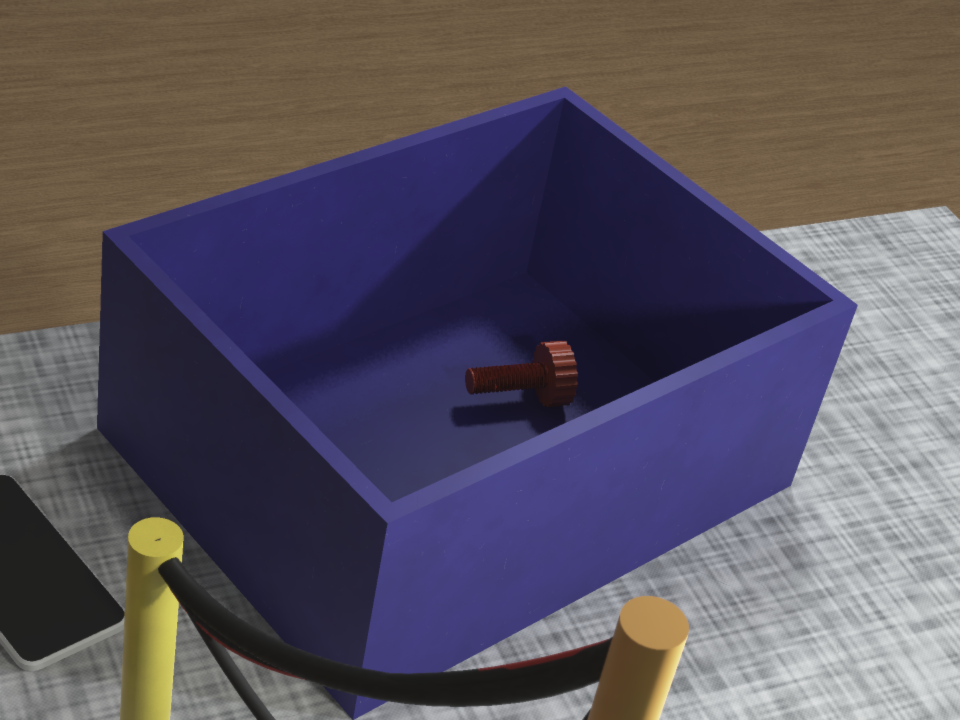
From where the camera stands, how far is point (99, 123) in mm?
2734

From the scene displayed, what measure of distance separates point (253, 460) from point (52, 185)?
5.310 feet

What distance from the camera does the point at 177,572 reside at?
86.4cm

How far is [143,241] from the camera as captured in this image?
1.15 meters

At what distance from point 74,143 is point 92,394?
4.885 feet

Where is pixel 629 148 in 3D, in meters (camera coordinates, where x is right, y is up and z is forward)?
(0.109, 0.155, 1.317)

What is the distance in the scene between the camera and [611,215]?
135.7 centimetres

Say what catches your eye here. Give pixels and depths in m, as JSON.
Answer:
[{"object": "bolt", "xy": [537, 375], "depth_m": 1.317}]

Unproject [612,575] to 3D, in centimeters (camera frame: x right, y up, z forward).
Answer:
(8.9, -14.5, 120.9)

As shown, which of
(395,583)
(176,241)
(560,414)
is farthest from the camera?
(560,414)

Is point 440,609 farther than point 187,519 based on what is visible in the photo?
No

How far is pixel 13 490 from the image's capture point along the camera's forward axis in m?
1.18

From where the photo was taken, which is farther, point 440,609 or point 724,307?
point 724,307

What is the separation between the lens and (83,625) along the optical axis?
110.3 centimetres

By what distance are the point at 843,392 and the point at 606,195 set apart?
0.814ft

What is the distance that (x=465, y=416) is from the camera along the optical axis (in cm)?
131.4

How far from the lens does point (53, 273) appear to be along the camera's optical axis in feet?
8.02

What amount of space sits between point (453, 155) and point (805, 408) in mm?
311
